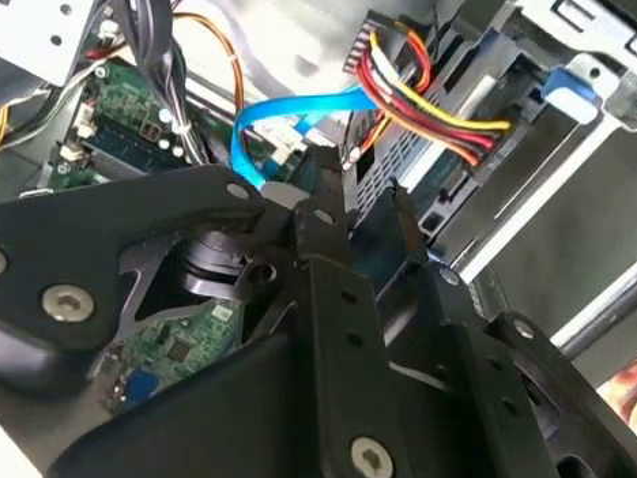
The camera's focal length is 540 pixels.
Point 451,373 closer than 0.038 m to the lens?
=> no
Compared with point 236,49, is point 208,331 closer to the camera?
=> no
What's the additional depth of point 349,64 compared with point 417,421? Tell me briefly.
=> The extra depth of point 349,64 over point 417,421 is 0.108 m.
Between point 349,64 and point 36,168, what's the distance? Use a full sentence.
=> The real-world distance between point 349,64 and point 36,168 is approximately 0.252 m.
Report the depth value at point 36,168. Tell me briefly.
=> The image puts point 36,168 at a depth of 0.349 m.
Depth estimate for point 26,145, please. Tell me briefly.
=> The camera is separated from point 26,145 by 0.343 m.
